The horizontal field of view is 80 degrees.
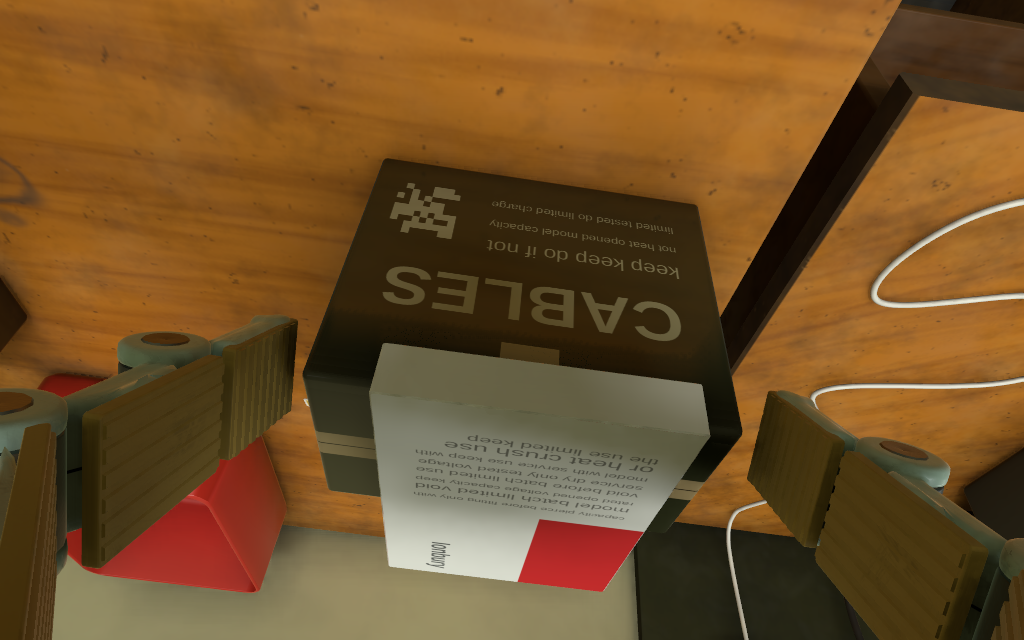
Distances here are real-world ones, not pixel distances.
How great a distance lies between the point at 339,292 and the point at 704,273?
12.9 centimetres

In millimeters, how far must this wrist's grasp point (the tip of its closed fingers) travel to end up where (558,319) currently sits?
30

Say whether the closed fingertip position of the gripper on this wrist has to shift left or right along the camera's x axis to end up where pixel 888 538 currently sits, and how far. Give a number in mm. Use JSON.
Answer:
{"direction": "right", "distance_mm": 78}

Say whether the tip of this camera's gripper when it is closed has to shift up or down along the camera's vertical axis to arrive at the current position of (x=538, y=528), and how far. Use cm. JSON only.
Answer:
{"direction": "down", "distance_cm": 4.0}

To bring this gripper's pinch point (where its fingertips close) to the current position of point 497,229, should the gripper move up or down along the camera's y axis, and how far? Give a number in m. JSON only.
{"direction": "up", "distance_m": 0.062}

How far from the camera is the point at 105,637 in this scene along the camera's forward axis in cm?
47.2

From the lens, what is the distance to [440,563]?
23.1cm

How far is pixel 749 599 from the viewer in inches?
21.29

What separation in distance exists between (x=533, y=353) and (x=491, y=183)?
85mm

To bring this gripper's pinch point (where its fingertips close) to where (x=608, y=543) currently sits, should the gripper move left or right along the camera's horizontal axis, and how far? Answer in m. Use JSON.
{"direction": "right", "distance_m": 0.028}

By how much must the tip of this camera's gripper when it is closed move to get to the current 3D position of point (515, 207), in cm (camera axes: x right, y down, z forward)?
(-0.3, -7.2, 3.7)

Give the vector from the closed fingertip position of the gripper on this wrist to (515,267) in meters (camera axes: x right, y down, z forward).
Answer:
(-0.003, -0.047, 0.015)

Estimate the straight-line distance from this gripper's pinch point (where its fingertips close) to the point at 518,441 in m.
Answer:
0.038

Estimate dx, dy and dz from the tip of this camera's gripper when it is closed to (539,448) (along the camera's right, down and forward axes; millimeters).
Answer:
(3, 6, -36)

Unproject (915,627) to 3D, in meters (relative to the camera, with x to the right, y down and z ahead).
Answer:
(0.081, 0.062, 0.123)

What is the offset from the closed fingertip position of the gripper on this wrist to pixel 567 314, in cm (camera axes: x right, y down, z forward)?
(1.4, -3.0, 0.3)

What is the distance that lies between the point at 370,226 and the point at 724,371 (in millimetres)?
130

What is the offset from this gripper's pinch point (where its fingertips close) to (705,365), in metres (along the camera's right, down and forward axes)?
(0.057, -0.014, -0.004)

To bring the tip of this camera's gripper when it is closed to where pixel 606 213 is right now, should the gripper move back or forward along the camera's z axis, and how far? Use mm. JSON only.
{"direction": "forward", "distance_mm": 41}

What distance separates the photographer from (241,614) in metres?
0.494
